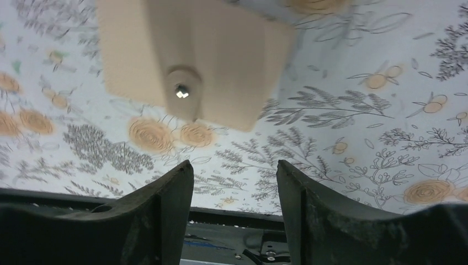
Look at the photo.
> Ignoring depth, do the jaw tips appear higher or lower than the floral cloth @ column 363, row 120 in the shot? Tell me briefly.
In the shot, the jaw tips appear lower than the floral cloth @ column 363, row 120.
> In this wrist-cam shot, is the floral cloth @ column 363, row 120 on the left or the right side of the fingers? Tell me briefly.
Right, that's it.
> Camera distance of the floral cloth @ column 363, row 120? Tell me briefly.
Around 17.6 cm.
